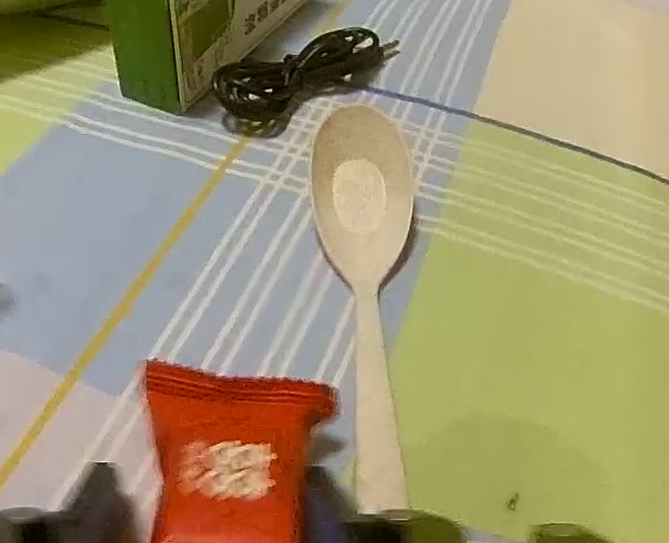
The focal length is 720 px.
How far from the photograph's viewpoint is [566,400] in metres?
0.201

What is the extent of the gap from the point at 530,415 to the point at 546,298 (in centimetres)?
4.6

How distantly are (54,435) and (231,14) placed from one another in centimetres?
18.1

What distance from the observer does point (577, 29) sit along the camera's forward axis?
36.3 centimetres

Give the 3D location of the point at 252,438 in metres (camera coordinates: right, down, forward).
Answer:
(-0.015, 0.032, 0.138)

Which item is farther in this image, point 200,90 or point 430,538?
point 200,90

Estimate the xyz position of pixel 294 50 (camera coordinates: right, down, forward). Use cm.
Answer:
(-1.5, -9.6, 31.2)

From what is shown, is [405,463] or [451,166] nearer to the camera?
[405,463]

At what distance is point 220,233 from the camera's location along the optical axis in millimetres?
230

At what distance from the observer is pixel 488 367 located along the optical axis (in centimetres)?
20.6

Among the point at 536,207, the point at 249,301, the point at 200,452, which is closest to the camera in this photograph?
the point at 200,452

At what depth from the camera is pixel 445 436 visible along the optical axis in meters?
0.188

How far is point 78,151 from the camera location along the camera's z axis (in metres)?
0.253

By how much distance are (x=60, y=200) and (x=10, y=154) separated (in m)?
0.035

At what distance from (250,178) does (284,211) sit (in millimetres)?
20

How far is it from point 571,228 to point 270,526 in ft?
0.561

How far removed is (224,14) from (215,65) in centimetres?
2.1

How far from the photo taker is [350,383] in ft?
0.643

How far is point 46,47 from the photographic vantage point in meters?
0.301

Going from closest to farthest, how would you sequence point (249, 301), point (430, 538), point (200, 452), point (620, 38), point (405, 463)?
point (430, 538)
point (200, 452)
point (405, 463)
point (249, 301)
point (620, 38)

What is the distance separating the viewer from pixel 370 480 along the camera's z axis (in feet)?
0.575

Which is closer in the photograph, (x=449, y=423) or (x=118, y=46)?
(x=449, y=423)

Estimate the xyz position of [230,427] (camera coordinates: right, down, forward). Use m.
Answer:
(-0.020, 0.030, 0.140)
